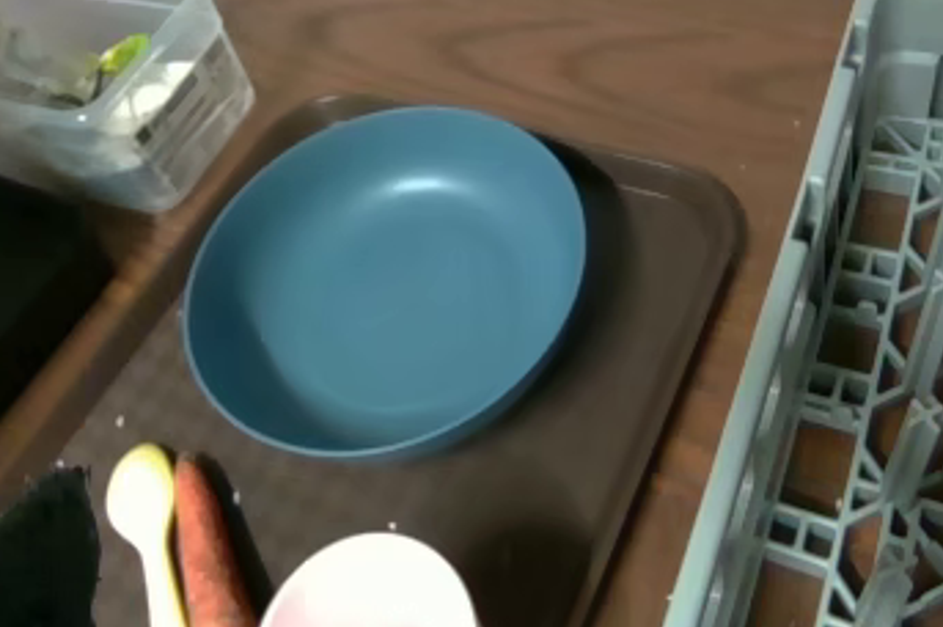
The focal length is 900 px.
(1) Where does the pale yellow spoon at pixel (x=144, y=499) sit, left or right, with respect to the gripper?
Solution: Relative to the end effector, the pale yellow spoon at pixel (x=144, y=499) falls on the left.
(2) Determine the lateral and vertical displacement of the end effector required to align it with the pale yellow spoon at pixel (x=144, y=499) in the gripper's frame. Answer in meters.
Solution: The sideways and vertical offset from the gripper's axis to the pale yellow spoon at pixel (x=144, y=499) is 0.180 m left and 0.228 m down.
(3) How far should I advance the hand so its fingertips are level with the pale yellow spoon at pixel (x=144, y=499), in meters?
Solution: The approach depth from the fingertips to the pale yellow spoon at pixel (x=144, y=499) is about 0.257 m.
